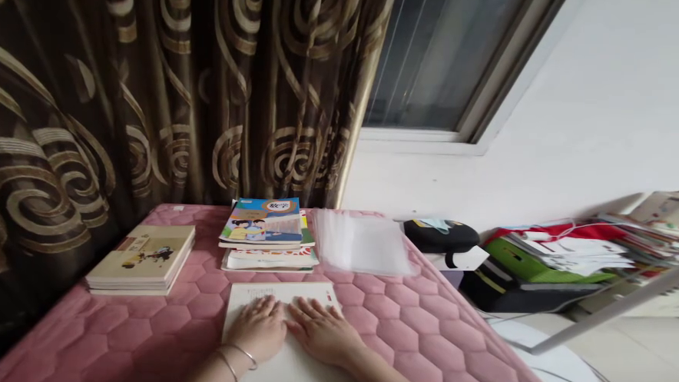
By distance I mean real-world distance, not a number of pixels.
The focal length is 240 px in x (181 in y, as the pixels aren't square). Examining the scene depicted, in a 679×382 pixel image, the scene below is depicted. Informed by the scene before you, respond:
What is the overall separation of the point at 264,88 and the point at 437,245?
37.38 inches

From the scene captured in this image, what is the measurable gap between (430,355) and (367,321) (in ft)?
0.342

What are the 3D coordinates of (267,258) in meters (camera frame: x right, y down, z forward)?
(-0.163, 0.205, 0.517)

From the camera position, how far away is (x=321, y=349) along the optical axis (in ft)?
1.029

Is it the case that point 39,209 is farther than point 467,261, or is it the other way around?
point 467,261

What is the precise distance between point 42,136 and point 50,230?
20.4cm

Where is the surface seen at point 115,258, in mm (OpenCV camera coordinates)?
(-454, 182, 384)

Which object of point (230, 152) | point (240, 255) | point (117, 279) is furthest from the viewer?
point (230, 152)

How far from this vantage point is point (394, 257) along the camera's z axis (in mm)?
630

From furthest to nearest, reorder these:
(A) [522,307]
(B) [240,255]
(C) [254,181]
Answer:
(A) [522,307] → (C) [254,181] → (B) [240,255]

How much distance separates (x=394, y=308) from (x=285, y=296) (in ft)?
0.699

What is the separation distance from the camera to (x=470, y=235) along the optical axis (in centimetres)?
113.2

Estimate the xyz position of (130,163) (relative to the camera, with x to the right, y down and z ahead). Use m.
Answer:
(-0.520, -0.101, 0.512)

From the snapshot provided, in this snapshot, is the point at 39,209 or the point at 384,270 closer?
the point at 39,209

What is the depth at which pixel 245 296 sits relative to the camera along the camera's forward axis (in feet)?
1.381

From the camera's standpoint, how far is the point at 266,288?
1.485 ft

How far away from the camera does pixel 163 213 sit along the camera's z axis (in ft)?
2.155

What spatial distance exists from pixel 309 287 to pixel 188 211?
513 millimetres

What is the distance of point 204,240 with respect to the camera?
1.882 ft

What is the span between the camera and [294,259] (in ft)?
1.746

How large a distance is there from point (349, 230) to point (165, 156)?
1.973 feet

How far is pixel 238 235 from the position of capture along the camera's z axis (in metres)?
0.510

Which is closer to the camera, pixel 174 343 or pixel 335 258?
pixel 174 343
